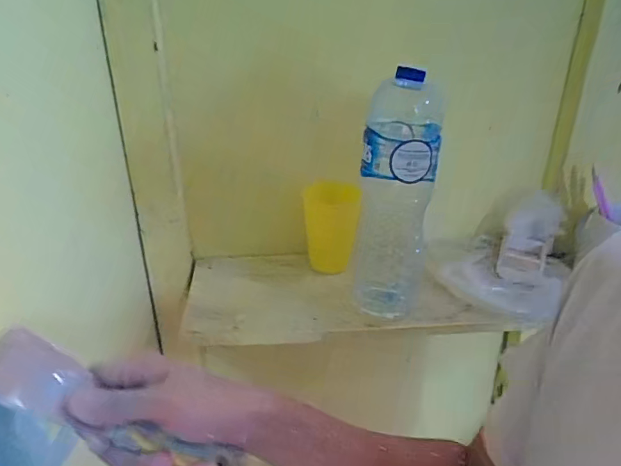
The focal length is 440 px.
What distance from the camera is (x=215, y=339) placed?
515 millimetres

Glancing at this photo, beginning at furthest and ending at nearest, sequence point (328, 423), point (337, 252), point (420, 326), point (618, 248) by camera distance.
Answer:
point (337, 252) → point (420, 326) → point (328, 423) → point (618, 248)

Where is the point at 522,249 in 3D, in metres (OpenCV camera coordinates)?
(0.321, 0.026, 0.664)

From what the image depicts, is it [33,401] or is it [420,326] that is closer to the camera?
[33,401]

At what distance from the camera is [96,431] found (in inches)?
10.97

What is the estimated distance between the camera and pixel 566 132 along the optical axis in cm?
66.5

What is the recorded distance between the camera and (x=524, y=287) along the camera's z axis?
0.600 m

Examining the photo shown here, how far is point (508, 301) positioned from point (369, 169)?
278mm

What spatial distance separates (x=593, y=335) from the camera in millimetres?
245

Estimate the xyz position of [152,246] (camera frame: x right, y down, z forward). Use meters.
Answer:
(-0.220, 0.018, 0.609)

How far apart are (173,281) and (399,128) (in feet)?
1.252

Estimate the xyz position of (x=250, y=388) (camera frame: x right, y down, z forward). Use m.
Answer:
(-0.046, 0.118, 0.332)

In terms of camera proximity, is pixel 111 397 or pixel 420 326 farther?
pixel 420 326

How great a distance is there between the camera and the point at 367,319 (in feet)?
1.825

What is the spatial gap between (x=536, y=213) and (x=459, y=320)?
21.2cm

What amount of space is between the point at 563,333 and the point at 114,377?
28.9cm

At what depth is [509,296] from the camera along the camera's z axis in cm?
59.2

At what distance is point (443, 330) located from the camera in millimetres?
552

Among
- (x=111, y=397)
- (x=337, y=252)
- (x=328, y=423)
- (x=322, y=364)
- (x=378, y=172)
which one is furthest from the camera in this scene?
(x=322, y=364)

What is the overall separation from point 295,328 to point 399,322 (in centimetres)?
13.0

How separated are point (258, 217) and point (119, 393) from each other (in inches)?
16.93

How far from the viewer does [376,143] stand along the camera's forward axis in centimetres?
46.0

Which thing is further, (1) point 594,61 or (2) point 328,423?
(1) point 594,61
